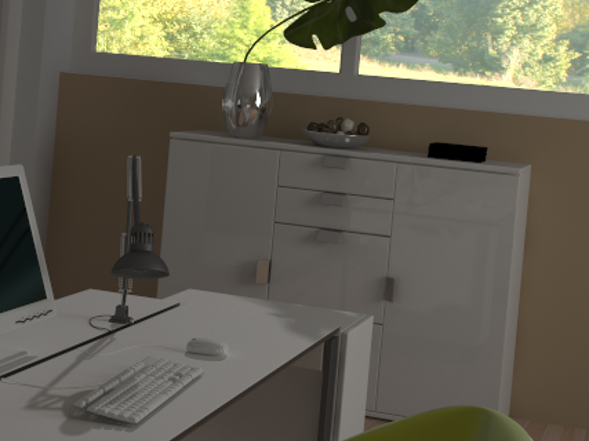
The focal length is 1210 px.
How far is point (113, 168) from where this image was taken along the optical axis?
5.79 metres

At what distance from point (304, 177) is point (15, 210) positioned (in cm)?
226

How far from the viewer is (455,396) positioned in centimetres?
501

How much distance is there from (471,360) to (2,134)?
2.38 meters

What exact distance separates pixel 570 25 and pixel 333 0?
1037mm

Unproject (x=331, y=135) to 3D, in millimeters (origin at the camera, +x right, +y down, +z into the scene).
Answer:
(156, -357, 5083)

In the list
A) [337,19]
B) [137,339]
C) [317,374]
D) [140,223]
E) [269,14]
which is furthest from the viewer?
[269,14]

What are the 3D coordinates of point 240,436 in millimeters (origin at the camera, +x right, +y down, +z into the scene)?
(-158, 630, 3673)

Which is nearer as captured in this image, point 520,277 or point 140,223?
point 140,223

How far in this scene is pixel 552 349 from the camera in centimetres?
525

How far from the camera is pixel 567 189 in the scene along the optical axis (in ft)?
16.9

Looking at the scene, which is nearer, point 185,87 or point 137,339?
point 137,339

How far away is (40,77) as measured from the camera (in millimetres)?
5662

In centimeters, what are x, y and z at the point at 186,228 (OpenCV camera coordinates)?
(-47, 3, 530)

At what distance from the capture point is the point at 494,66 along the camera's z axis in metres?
5.31

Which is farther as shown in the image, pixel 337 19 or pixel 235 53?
pixel 235 53

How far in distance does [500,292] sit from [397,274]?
42 centimetres

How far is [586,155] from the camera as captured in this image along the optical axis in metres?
5.12

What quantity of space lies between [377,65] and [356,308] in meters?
1.13

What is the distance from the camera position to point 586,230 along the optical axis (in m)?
5.15

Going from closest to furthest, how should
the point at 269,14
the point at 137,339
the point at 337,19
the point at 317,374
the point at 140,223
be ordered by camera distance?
the point at 140,223 → the point at 137,339 → the point at 317,374 → the point at 337,19 → the point at 269,14

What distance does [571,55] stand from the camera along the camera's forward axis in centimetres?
520

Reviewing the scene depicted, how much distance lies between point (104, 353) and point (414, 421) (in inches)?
36.7
